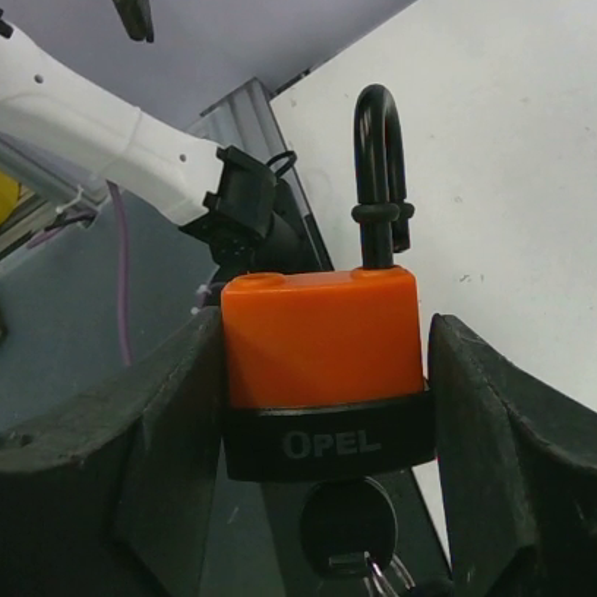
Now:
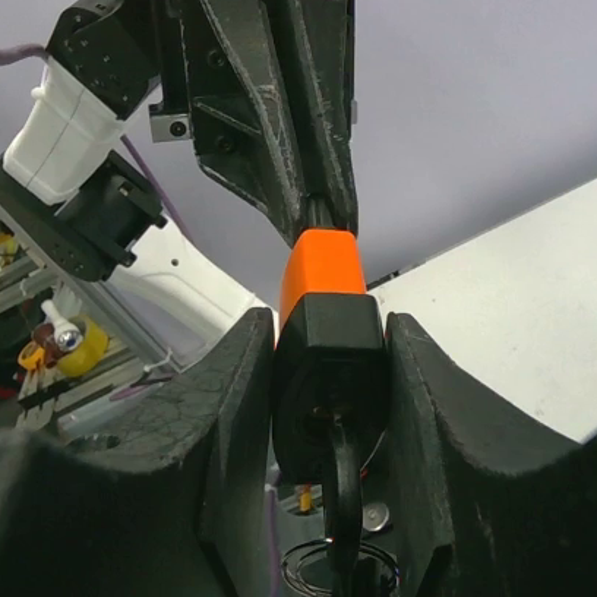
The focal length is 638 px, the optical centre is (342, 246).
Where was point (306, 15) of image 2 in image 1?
moved
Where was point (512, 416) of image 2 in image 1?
on the gripper
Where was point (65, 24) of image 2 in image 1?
moved
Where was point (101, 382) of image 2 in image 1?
[20, 230]
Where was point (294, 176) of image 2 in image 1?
moved
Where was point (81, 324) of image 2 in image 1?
out of view
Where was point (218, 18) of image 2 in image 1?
out of view
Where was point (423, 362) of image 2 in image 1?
on the gripper
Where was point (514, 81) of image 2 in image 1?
out of view
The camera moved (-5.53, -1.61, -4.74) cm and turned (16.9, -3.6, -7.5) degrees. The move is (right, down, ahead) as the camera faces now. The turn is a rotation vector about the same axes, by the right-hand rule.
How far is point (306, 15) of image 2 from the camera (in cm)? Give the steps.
In image 1: it moved, so can't triangulate
Depth by eye ≈ 19.0 cm
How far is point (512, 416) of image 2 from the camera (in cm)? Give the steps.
In image 1: it moves with the camera, so can't triangulate
Depth by eye ≈ 8.4 cm
